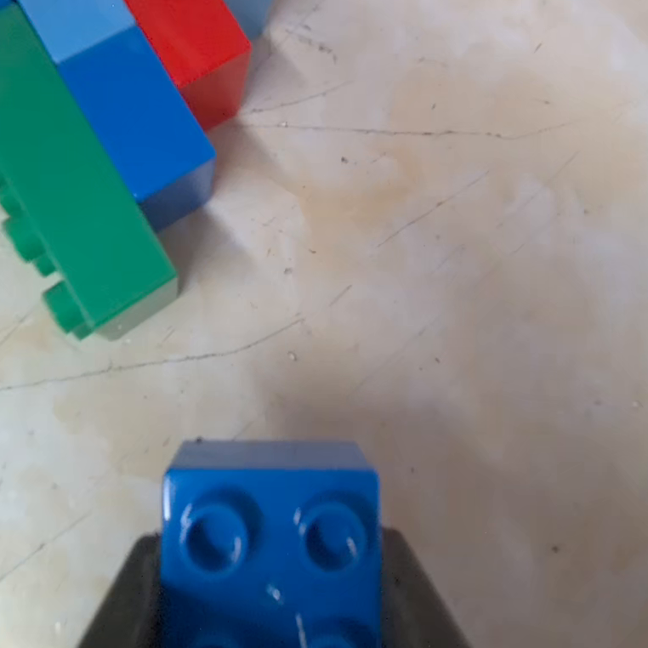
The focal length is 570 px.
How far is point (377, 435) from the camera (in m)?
0.145
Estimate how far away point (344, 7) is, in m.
0.170
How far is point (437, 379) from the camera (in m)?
0.150
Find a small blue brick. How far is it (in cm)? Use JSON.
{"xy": [271, 514], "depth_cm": 8.6}
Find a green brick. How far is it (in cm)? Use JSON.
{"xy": [79, 230], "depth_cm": 11.3}
